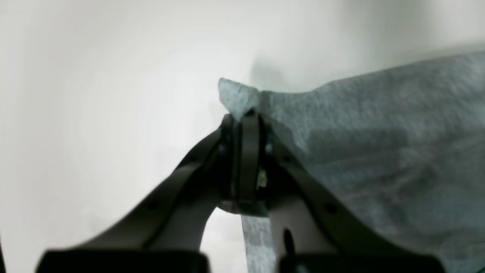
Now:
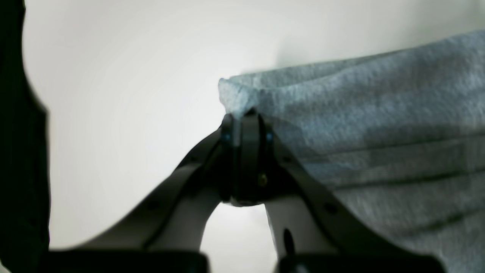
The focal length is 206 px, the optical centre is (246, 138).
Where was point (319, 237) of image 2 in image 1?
on the gripper
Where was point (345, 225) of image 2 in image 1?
on the gripper
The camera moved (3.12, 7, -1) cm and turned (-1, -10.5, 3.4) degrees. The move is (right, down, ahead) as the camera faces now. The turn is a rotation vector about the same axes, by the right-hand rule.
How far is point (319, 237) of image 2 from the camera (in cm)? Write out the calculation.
In image 1: it moves with the camera, so can't triangulate
Depth ≈ 5.6 cm
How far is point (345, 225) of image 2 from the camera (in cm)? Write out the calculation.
In image 1: it moves with the camera, so can't triangulate
Depth ≈ 5.7 cm
